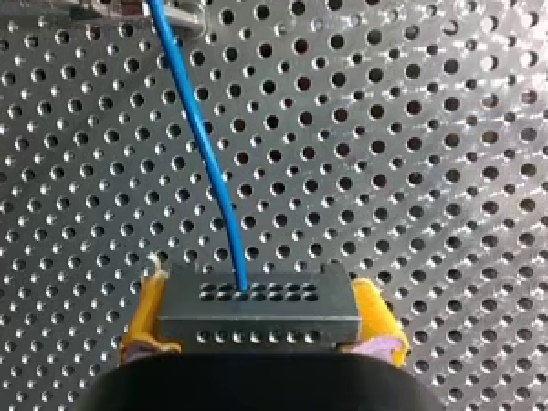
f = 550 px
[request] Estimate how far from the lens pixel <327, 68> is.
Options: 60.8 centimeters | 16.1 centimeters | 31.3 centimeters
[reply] 31.3 centimeters
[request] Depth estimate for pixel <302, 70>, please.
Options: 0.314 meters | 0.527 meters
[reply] 0.314 meters
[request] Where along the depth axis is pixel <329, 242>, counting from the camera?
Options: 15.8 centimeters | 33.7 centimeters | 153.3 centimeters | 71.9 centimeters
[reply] 33.7 centimeters
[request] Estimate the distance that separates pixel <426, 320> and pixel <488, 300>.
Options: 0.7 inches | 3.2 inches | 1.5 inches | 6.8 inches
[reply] 1.5 inches
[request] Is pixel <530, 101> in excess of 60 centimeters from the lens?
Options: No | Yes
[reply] No
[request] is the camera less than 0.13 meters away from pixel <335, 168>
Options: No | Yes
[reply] No
